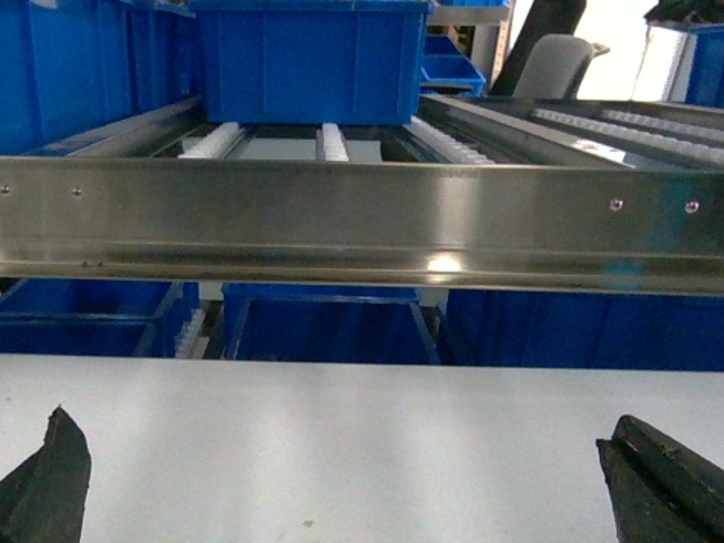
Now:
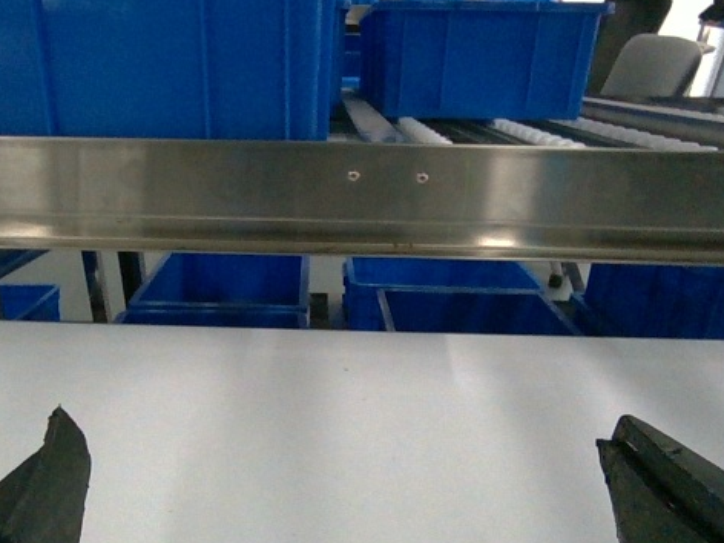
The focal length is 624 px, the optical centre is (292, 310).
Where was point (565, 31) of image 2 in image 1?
[386, 31]
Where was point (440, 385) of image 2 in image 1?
[103, 411]
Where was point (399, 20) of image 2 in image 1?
[214, 20]
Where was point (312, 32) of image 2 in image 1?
out of view
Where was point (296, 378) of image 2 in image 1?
out of view
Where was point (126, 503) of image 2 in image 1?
out of view
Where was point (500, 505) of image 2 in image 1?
out of view
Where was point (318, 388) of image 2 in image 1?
out of view
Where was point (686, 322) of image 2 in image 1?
[511, 338]
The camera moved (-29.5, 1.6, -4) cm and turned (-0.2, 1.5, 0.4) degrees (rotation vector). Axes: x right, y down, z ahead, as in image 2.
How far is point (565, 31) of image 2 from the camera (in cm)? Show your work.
Same point in image 1: (386, 31)
Lens distortion: small
Without the rotation = (386, 31) rotated by (0.2, -1.5, -0.4) degrees = (368, 29)
Shift in x = 368 − 565 = -197 px
Pixels from centre = 368 − 292 = 76 px
Depth = (focal length × move right − pixels from centre × move ahead) ÷ shift = (624 × (-29.5) − 76 × (-4)) ÷ (-197) = (-18408 − (-304)) ÷ (-197) = -18104 ÷ (-197) = 91.9 cm
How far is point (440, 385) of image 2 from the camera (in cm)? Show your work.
Same point in image 1: (103, 411)
Lens distortion: small
Without the rotation = (103, 411) rotated by (0.2, -1.5, -0.4) degrees = (86, 411)
Shift in x = 86 − 440 = -354 px
Pixels from centre = 86 − 292 = -206 px
Depth = (focal length × move right − pixels from centre × move ahead) ÷ shift = (624 × (-29.5) − (-206) × (-4)) ÷ (-354) = (-18408 − 824) ÷ (-354) = -19232 ÷ (-354) = 54.3 cm
